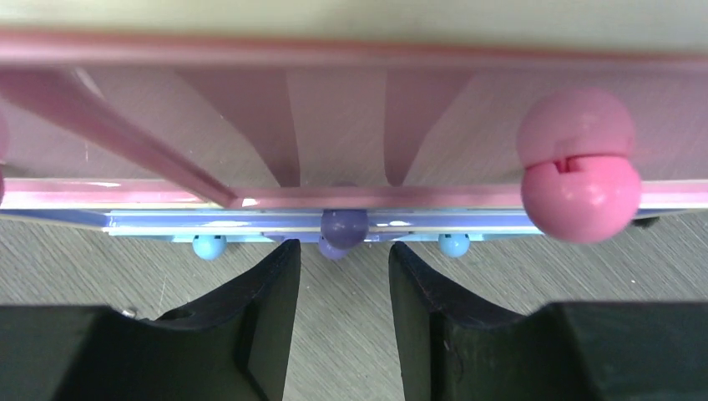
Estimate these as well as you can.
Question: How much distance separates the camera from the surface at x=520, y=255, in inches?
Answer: Approx. 10.6 in

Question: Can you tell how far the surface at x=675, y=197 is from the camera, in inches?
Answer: Approx. 3.9 in

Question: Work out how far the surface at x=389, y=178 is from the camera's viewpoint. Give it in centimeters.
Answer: Approx. 8.5 cm

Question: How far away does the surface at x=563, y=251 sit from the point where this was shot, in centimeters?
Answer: Approx. 27.2 cm

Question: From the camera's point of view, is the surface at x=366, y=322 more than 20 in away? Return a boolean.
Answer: False

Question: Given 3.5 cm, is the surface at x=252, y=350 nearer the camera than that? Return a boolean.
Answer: False

